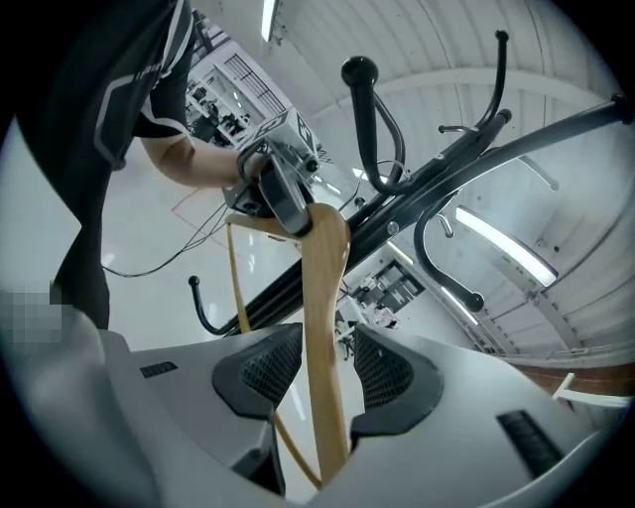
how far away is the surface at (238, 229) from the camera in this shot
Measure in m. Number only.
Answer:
2.888
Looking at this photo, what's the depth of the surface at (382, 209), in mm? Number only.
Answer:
145
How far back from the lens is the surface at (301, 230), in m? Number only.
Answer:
0.126
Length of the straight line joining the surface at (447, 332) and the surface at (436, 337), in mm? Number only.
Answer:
405
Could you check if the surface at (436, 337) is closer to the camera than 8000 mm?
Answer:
yes
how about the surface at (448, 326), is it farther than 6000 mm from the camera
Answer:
no
